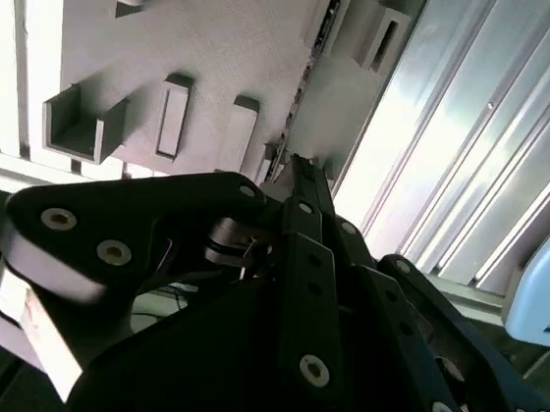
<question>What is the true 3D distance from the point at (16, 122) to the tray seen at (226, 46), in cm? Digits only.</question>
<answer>17</answer>
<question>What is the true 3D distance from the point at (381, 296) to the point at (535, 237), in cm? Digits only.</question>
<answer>30</answer>
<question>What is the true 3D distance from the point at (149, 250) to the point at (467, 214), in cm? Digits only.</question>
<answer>29</answer>
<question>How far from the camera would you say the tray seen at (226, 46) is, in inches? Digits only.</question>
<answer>10</answer>
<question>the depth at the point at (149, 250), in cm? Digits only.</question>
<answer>8</answer>
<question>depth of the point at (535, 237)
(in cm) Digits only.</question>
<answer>32</answer>
